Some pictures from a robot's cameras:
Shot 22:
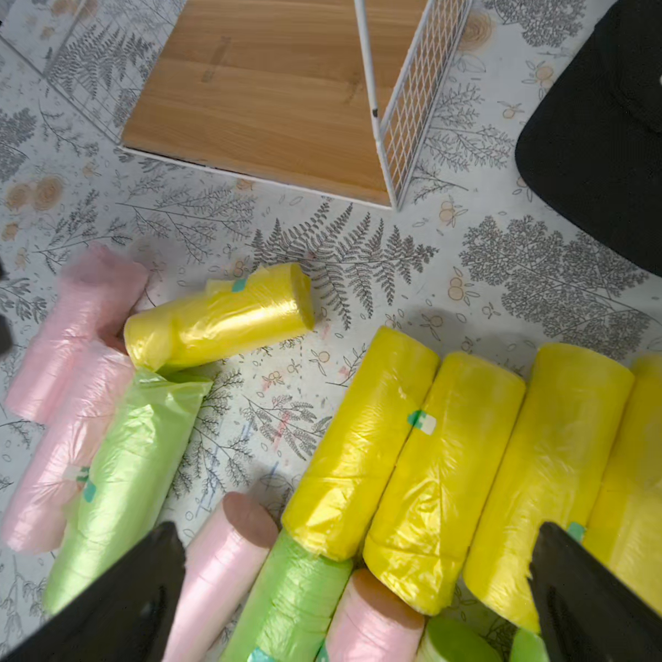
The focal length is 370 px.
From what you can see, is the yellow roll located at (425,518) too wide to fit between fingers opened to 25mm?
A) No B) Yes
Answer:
B
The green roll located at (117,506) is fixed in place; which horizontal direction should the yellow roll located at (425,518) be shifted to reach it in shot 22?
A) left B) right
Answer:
A
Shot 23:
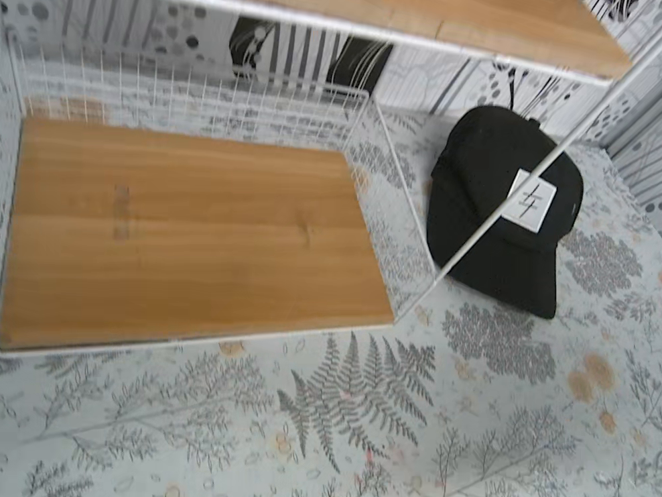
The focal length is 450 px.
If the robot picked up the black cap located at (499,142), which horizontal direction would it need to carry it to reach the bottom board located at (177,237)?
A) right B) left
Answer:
B
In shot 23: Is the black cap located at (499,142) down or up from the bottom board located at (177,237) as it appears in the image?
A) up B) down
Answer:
A
